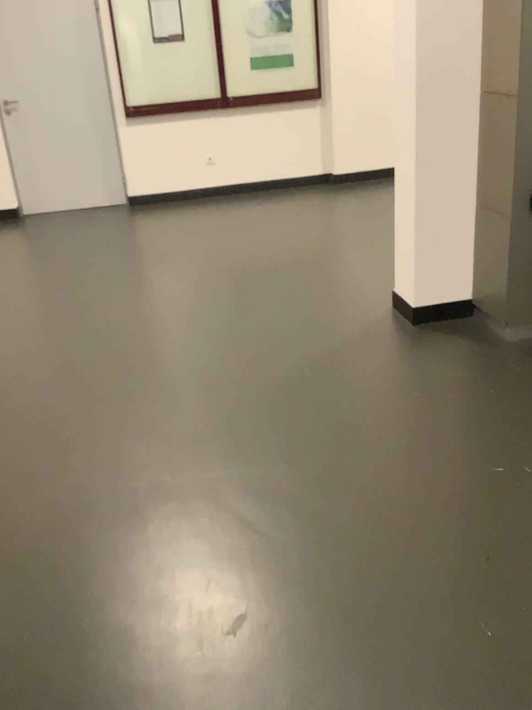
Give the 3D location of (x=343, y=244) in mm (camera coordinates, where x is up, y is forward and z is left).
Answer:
(750, 4993, -525)

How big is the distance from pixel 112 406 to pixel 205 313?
105 centimetres

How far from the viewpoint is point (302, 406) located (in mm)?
2991

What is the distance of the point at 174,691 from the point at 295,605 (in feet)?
1.28

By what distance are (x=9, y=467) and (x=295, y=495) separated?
1101mm

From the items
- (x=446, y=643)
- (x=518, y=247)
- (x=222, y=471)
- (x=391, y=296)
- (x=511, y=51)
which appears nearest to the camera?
(x=446, y=643)

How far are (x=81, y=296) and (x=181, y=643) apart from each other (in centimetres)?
296

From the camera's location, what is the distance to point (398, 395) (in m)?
3.02

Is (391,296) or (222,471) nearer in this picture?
(222,471)

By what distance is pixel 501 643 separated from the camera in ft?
5.90

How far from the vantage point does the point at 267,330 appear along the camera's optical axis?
374cm

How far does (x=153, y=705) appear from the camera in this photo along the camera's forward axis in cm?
171

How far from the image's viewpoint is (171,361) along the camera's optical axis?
349 centimetres

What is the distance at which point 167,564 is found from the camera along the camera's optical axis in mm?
2169

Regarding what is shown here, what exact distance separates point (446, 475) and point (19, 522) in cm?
143

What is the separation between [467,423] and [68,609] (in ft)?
5.15

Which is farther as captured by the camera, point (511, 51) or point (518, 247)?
point (518, 247)

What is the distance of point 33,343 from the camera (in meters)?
3.90

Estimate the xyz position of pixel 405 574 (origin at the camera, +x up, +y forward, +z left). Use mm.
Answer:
(-611, 2050, -387)

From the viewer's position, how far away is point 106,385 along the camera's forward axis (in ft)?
10.9

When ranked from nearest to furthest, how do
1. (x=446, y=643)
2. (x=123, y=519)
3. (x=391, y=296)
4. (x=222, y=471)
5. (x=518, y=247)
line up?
(x=446, y=643) < (x=123, y=519) < (x=222, y=471) < (x=518, y=247) < (x=391, y=296)

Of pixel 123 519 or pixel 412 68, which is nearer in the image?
pixel 123 519

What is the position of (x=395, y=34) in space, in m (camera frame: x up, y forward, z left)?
(1.50, 3.44, -0.60)
